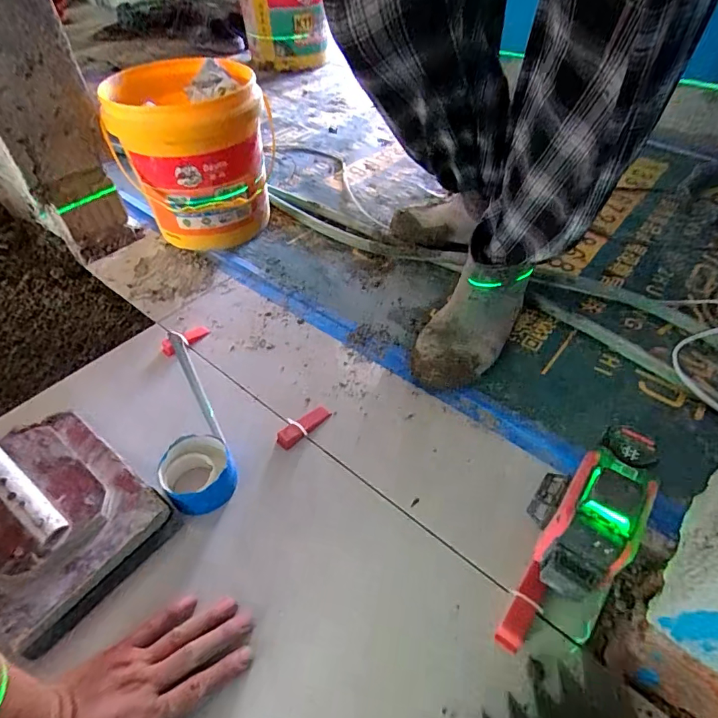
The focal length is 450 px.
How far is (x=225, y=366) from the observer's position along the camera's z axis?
633 mm

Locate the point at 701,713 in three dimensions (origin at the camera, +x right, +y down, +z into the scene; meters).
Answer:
(0.262, 0.272, 0.349)

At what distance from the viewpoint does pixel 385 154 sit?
3.541 feet

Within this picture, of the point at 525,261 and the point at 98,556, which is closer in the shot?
the point at 98,556

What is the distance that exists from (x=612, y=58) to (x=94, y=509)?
602 mm

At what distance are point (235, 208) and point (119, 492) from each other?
489 mm

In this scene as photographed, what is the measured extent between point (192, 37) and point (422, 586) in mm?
1895

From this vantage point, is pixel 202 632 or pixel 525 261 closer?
pixel 202 632

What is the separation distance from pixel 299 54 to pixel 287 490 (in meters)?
1.488

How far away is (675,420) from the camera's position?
1.849ft

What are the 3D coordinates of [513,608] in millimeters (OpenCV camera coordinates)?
(142, 230, 418)

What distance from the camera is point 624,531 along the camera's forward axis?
361mm

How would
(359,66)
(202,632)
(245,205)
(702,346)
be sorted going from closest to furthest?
(202,632) < (359,66) < (702,346) < (245,205)

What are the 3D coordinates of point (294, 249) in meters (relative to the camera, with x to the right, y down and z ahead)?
(-0.115, -0.195, 0.814)

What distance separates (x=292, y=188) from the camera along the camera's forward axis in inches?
37.75

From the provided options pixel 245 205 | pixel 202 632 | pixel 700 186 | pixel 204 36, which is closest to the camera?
pixel 202 632

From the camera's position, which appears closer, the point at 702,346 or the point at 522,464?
the point at 522,464

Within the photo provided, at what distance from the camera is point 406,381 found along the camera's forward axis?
0.607 meters

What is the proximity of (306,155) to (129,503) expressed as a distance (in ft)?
2.868

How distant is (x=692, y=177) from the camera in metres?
0.996

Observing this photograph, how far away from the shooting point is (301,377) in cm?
61.8

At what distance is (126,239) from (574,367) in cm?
79.1

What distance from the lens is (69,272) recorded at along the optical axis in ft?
2.582
